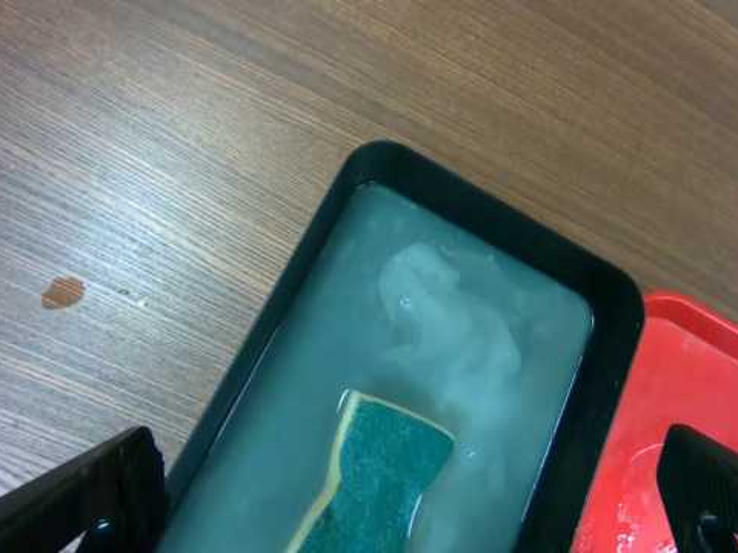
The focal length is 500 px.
(1) What left-right and up-down translation of the end effector aligns it with the black tray at (385,163), leaving depth alone? A rough figure will do. Write numbers in words.
Solution: left: fourteen millimetres, then up: seven millimetres
(2) Forward distance along the gripper's axis, fingertips to the green sponge? A rough figure will do. Write numbers in words.
Solution: one hundred eleven millimetres
(3) How far away along the pointing direction is the black tray at (385,163) from the gripper fingertips? A rough figure will do. Write numbers in words.
Solution: two hundred four millimetres
(4) Relative to the TCP, is the red tray at (712,381) off to the right? (yes/no)
Solution: yes
(5) Checking: how far is the red tray at (712,381) from my camera right now? A rough figure will do. Write numbers in words.
Solution: three hundred twenty-five millimetres
(6) How far should the hand move laterally to line up with the green sponge? A rough figure will do. Write numbers in words.
Solution: left: nine millimetres
